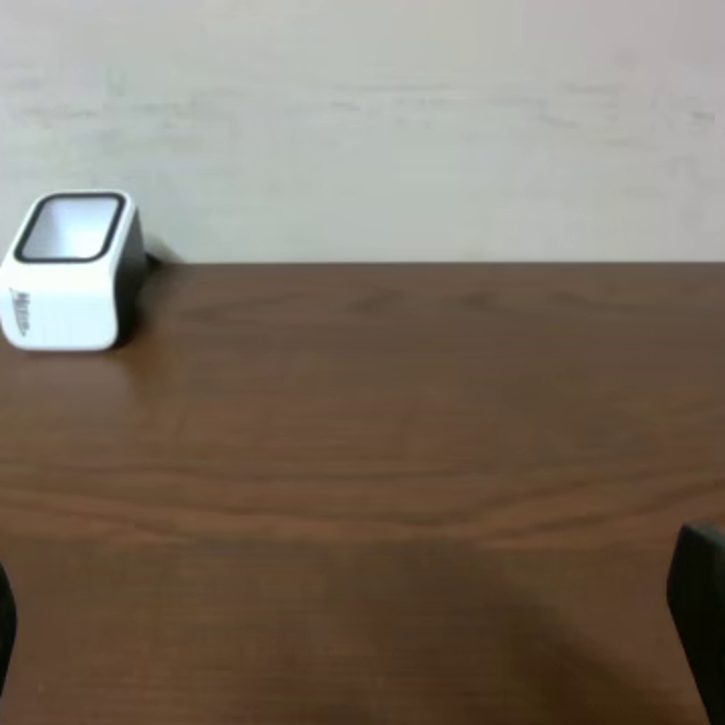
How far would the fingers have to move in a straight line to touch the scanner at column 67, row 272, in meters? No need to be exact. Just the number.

0.41

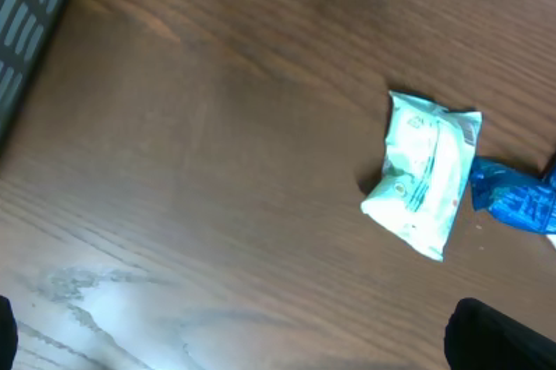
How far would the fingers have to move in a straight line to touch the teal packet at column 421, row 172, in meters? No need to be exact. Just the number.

0.29

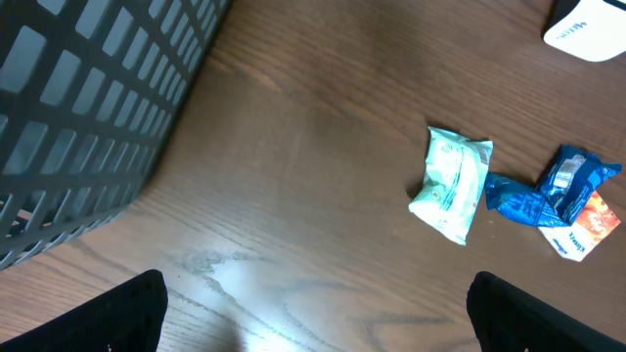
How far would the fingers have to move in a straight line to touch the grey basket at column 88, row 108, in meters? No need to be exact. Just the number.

0.17

